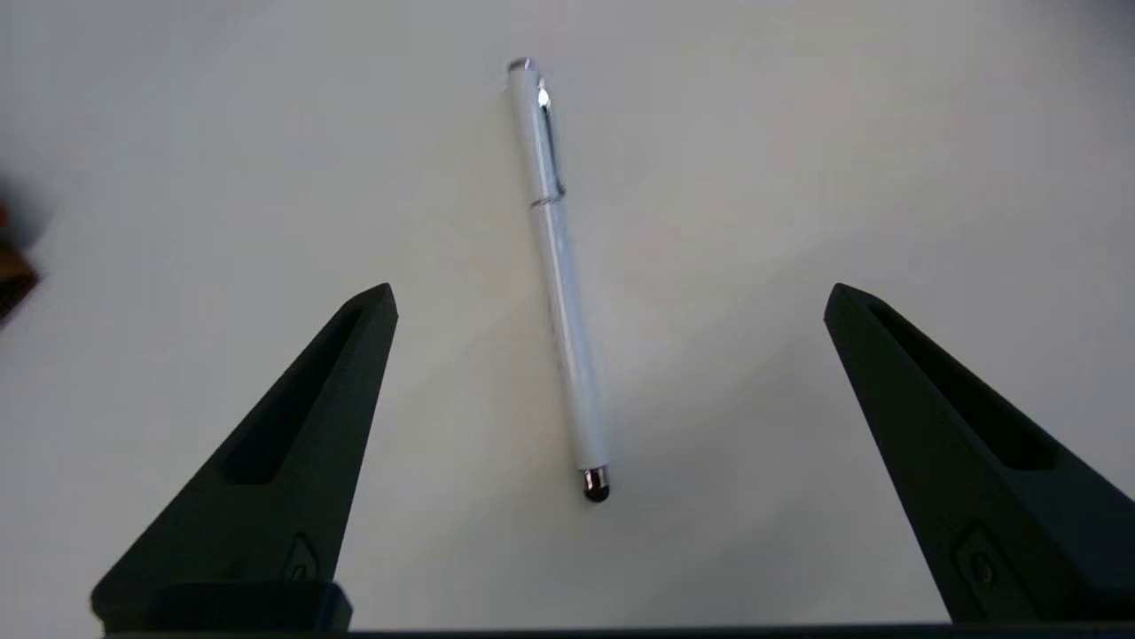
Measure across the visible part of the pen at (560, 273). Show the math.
True size ≈ 14.6 cm
Edges: (522, 58), (602, 501)
Size in pixels = √((602 - 522)² + (501 - 58)²) = 450 px
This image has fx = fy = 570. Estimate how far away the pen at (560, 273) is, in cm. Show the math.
Distance from the camera = focal length · true size / size in pixels = 570 · 14.6 / 450 = 18.5 cm
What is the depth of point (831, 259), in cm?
17.8
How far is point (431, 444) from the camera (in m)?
0.184
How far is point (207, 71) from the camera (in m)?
0.200
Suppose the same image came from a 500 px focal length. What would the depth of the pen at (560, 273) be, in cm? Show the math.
Distance from the camera = focal length · true size / size in pixels = 500 · 14.6 / 450 = 16.2 cm
